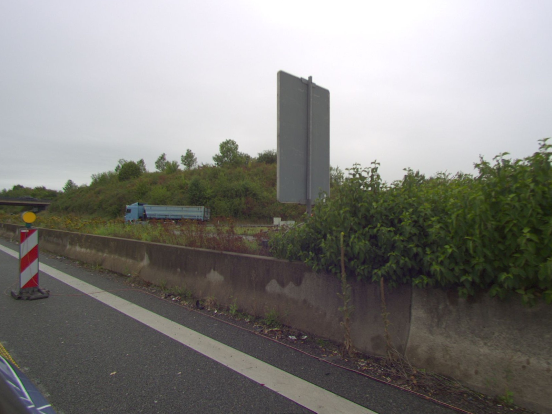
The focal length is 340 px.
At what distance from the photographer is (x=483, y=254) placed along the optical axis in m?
2.87

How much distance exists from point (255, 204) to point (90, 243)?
55792mm

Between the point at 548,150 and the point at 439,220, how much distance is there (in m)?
0.97

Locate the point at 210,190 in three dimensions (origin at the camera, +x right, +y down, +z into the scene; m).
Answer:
(-13.36, -3.19, 70.55)

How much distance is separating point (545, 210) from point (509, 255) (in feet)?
1.35

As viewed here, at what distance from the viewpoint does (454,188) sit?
3373mm

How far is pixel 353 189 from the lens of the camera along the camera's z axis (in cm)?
368

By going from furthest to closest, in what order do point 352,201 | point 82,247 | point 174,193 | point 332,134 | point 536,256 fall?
point 174,193 > point 82,247 > point 332,134 > point 352,201 > point 536,256

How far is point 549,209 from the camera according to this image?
2405 mm

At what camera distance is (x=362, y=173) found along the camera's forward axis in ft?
12.5

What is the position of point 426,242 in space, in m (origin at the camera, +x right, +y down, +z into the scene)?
(1.41, 0.32, 3.16)

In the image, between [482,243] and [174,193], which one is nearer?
[482,243]

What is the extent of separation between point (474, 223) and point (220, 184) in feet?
219

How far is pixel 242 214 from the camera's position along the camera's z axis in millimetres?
65082

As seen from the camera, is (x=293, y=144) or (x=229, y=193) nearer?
(x=293, y=144)

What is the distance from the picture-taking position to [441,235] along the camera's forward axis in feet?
9.98

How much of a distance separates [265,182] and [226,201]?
10346 millimetres

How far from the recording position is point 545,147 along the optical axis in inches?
105

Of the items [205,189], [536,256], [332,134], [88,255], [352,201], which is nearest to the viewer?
[536,256]

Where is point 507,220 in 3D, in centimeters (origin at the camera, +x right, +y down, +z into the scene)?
(186, 11, 269)

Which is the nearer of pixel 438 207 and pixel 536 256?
pixel 536 256

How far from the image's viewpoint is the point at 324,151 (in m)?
5.91

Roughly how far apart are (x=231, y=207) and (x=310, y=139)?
5990 centimetres
